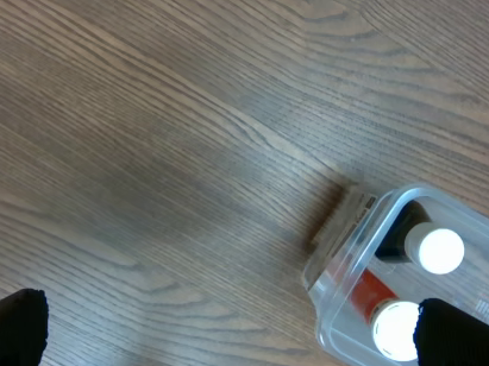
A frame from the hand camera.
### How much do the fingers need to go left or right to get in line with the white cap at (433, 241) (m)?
0.129 right

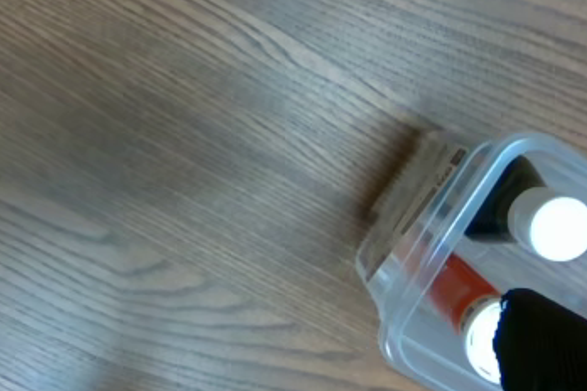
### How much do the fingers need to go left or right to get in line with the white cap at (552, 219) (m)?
0.140 right

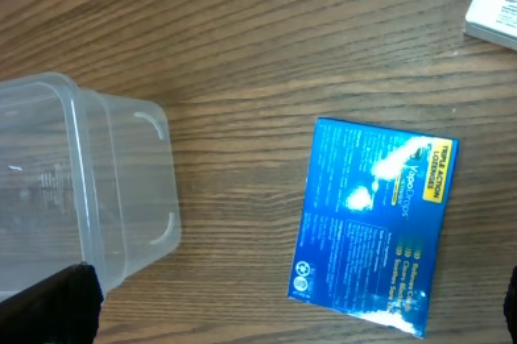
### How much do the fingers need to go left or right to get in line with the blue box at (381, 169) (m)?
0.047 right

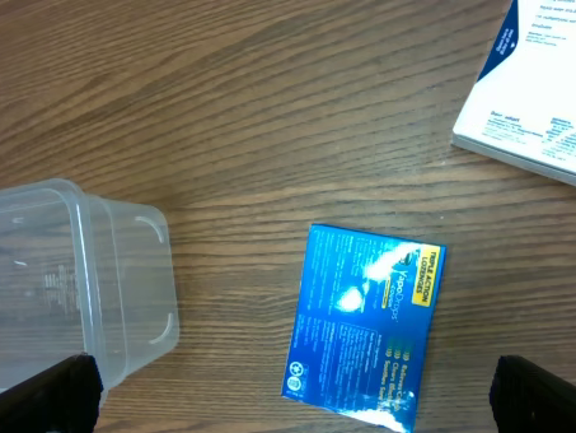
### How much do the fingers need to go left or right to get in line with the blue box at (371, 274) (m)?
0.047 right

